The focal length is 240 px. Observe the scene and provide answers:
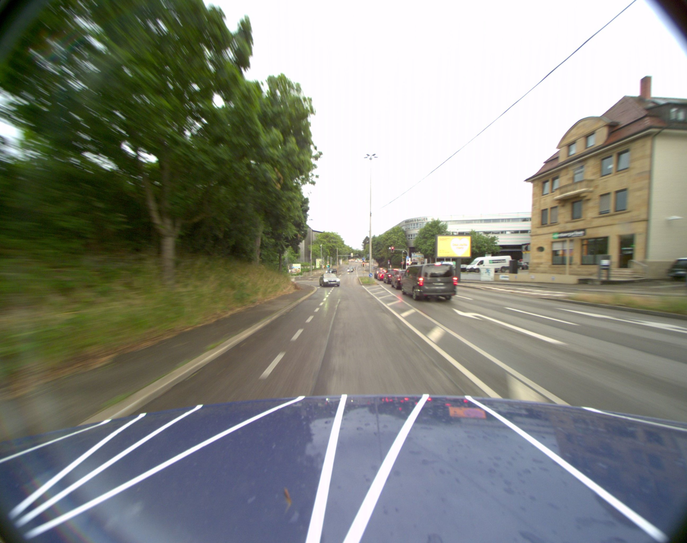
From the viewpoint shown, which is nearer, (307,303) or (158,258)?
(158,258)

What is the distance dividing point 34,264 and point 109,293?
1.47 m

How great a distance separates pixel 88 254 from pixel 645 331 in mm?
16074

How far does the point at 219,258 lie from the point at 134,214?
19.3 ft

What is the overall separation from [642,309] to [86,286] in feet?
54.4

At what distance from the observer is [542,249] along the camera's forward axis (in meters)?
27.8

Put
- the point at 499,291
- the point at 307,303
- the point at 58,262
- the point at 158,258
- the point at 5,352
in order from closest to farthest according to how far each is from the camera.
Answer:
1. the point at 5,352
2. the point at 58,262
3. the point at 158,258
4. the point at 307,303
5. the point at 499,291

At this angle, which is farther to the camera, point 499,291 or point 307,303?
point 499,291

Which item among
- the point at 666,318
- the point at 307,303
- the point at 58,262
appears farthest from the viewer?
the point at 307,303

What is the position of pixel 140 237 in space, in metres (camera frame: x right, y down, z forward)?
(-7.81, -1.38, 9.22)

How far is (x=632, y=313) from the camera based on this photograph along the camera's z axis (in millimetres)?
8297

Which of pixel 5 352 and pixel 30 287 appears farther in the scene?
pixel 30 287

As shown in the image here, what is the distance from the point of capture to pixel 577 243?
22876 millimetres

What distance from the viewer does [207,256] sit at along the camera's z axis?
45.8 ft

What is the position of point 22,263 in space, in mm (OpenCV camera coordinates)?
(-7378, -253, 5518)

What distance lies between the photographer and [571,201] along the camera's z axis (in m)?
23.4

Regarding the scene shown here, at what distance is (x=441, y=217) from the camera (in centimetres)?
7627

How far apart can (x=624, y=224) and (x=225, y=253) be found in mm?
29972

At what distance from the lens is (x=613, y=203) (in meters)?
20.0

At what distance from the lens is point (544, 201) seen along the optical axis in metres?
26.5

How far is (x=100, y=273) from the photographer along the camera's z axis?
6.80 meters

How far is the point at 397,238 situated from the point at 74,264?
78.1 m

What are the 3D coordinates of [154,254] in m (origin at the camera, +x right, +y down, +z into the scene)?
(-7.90, -0.83, 10.03)
